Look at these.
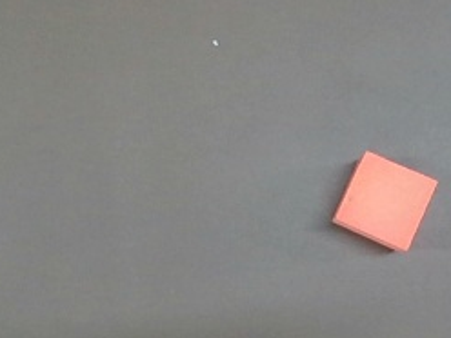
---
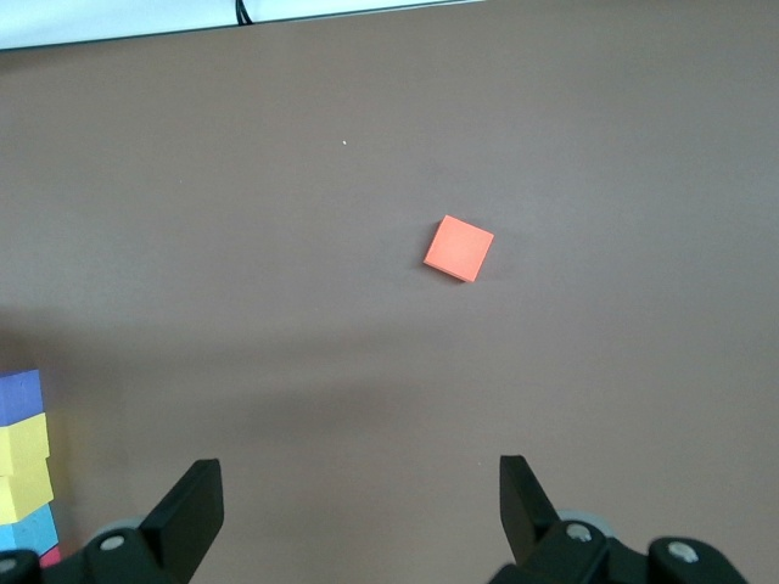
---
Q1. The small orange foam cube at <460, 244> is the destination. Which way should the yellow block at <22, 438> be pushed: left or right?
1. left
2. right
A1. 2

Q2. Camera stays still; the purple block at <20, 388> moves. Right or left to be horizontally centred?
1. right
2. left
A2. 1

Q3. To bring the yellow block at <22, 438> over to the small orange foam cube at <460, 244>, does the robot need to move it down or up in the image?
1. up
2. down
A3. 1

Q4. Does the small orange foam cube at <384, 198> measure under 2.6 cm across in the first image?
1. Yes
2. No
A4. 2

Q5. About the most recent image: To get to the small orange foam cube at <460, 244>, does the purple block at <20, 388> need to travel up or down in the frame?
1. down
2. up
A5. 2

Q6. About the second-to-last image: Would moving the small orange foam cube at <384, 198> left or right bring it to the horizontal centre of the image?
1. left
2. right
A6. 1

